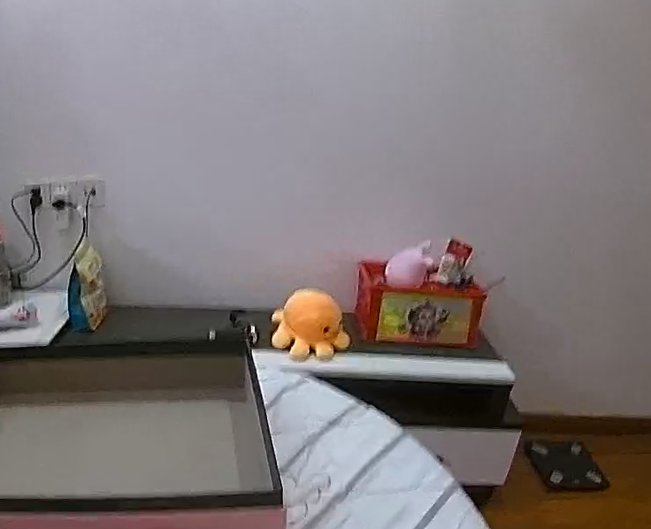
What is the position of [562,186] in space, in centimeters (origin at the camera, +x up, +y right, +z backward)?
(27.4, 74.3, -159.8)

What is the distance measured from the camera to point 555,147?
1.563 meters

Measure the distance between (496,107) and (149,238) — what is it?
1084 mm

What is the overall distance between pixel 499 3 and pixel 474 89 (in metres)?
0.296

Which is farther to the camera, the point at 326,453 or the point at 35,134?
the point at 35,134

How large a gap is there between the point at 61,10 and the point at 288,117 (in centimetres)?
72.2

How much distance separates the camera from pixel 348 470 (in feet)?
1.384

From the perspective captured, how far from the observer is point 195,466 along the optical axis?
1.330 ft

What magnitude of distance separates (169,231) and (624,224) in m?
1.452

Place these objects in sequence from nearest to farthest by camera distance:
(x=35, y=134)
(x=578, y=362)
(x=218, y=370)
(x=218, y=370)
(x=35, y=134)
(x=578, y=362)

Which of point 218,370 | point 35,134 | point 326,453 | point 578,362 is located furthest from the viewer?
point 578,362

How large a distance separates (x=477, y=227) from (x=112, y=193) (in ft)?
3.489

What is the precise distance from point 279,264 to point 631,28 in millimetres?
1418

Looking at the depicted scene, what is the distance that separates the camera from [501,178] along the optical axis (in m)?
1.577

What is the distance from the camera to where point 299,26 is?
1413mm

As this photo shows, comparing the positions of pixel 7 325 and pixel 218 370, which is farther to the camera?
pixel 7 325

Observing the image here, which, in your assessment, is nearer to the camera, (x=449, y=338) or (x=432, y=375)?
(x=432, y=375)

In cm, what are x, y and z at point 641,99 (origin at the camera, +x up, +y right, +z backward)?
(59.8, 105.4, -153.9)

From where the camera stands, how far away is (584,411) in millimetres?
1817

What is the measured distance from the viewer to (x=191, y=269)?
1.552 meters

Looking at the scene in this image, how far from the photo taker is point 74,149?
142.9cm

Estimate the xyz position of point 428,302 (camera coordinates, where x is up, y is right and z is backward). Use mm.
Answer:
(-93, 271, -1419)

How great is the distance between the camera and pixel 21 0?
128.4 cm
